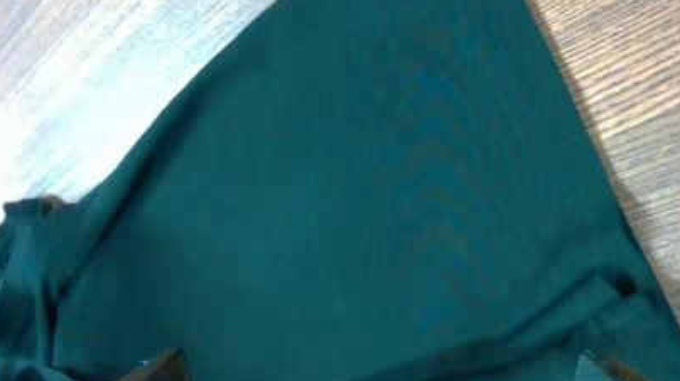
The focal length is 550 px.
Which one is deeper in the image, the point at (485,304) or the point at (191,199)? point at (191,199)
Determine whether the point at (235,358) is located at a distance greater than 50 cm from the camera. no
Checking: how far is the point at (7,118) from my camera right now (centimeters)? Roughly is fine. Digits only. 51
